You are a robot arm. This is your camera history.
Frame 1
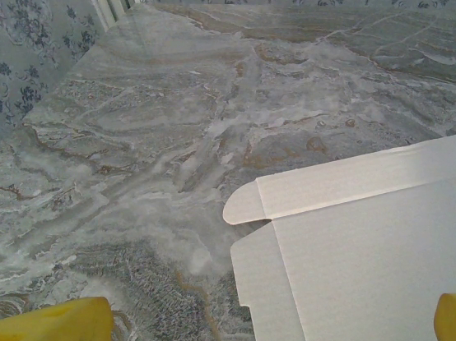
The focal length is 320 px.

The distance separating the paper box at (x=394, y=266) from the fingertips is 9.6 centimetres.
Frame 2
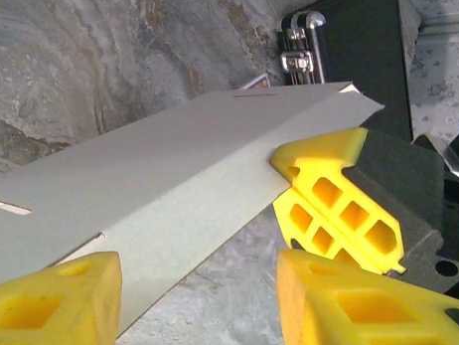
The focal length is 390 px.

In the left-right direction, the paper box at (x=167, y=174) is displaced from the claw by 1.2 centimetres to the left.
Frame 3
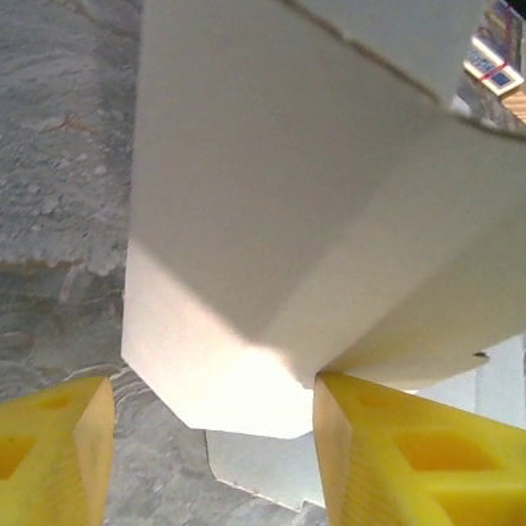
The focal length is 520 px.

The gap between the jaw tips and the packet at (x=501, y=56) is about 31.1 centimetres.
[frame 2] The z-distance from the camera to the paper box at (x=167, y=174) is 15.8 centimetres.
